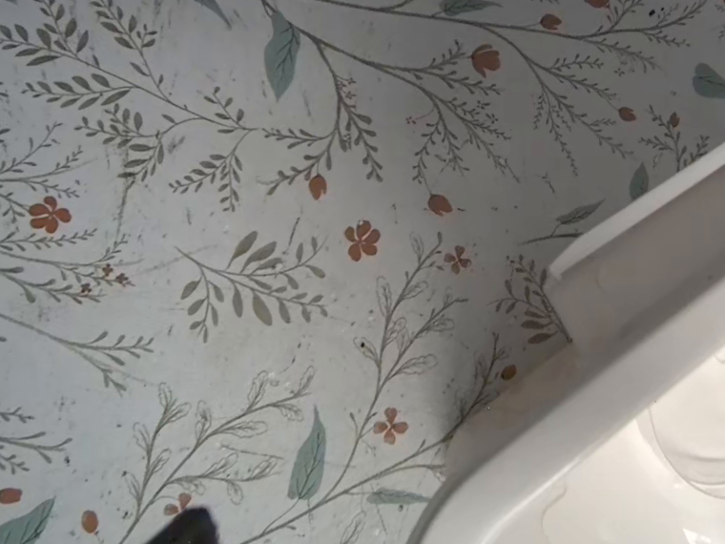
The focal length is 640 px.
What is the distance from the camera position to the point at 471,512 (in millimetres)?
138

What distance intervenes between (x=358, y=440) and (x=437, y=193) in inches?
4.34

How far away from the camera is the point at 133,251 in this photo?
0.314 metres

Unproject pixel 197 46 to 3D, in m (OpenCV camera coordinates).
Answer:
(-0.073, -0.099, 0.318)

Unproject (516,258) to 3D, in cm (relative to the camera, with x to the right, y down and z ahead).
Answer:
(7.7, -0.6, 31.2)

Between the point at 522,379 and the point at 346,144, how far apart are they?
0.440 ft

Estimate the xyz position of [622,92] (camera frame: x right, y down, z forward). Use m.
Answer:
(0.138, -0.089, 0.315)

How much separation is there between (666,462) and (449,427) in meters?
0.108

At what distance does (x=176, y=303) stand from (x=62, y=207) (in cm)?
6.0

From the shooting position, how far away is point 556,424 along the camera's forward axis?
5.45 inches

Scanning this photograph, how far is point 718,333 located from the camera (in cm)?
13.8

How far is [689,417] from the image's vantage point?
30.3 centimetres

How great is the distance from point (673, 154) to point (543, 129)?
7.4cm

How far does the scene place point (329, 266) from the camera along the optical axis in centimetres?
31.2

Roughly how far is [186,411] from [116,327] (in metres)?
0.044

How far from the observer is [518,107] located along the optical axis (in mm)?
315

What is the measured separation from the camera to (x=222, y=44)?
31.8 cm

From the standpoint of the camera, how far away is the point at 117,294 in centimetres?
31.4
